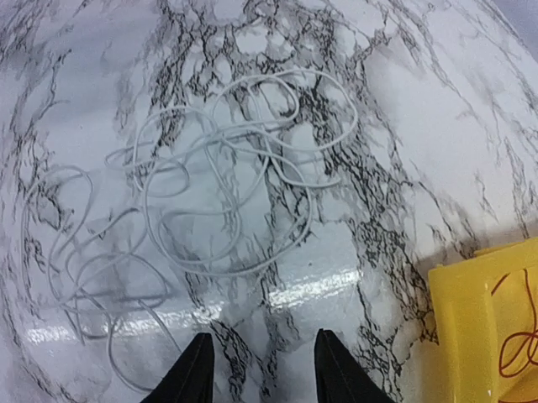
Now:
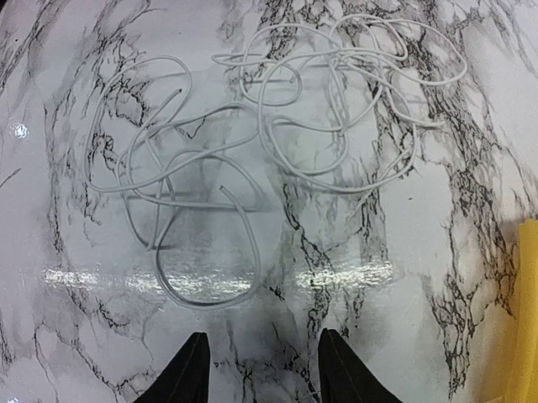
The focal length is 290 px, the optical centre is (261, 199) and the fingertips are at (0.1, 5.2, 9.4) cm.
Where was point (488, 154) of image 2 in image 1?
[397, 196]
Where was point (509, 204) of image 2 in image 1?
[426, 241]
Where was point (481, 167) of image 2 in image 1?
[388, 212]
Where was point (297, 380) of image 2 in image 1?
out of view
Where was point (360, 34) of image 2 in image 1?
[249, 97]
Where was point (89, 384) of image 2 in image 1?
out of view
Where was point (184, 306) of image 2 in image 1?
[126, 386]
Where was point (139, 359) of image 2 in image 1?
out of view
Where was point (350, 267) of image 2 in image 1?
[258, 337]
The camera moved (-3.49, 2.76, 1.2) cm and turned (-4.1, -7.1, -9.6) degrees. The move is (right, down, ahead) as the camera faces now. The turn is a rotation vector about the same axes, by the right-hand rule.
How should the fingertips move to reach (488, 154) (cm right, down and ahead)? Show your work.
In image 1: (397, 196)
Lens distortion: too large to triangulate
Depth ≈ 12.9 cm
Right of the camera ≈ 13.0 cm
Down from the camera ≈ -2.5 cm
From the fingertips = (right, down, depth) - fingertips = (13.0, -2.5, 12.9) - (0.1, 5.2, 9.4) = (12.9, -7.7, 3.5) cm
Would closing now pinch that exact spot? no
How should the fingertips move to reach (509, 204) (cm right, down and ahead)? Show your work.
In image 1: (426, 241)
Lens distortion: too large to triangulate
Depth ≈ 12.3 cm
Right of the camera ≈ 14.1 cm
Down from the camera ≈ 0.3 cm
From the fingertips = (right, down, depth) - fingertips = (14.1, 0.3, 12.3) - (0.1, 5.2, 9.4) = (14.0, -4.9, 2.9) cm
Would closing now pinch that exact spot? no
